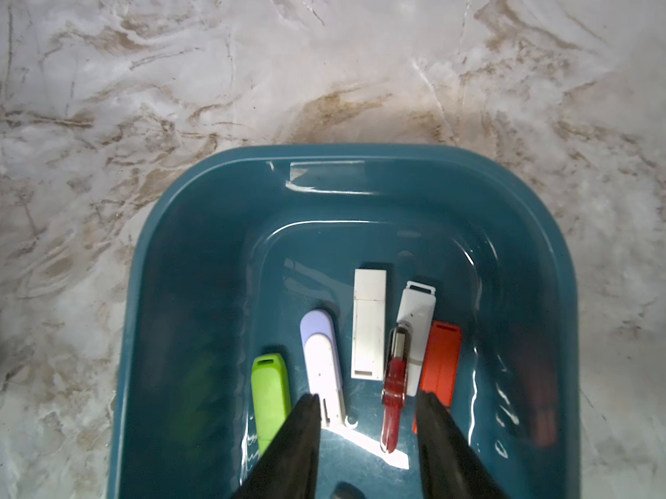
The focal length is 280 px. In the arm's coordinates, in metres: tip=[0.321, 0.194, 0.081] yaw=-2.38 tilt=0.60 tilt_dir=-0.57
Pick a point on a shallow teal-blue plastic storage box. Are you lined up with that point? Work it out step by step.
Shallow teal-blue plastic storage box: pixel (260, 234)
Going straight down, the gripper lands at: (385, 369)
Error right in the picture ≈ -0.077 m
Error up in the picture ≈ 0.065 m
Picture right, in the arm's axes = (cos(yaw), sin(yaw)) = (cos(-2.38), sin(-2.38)) = (-0.724, -0.690)
Picture up, in the arm's axes = (-sin(yaw), cos(yaw)) = (0.690, -0.724)
Move = error right × picture right + error up × picture up = -0.077 × (-0.724, -0.690) + 0.065 × (0.690, -0.724) = (0.101, 0.006) m
Goal = tip + move = (0.321, 0.194) + (0.101, 0.006) = (0.422, 0.200) m
Length of the move = √(0.101² + 0.006²) = 0.101 m
Lined up (within 0.02 m)? 0.101 ≥ 0.02, so no
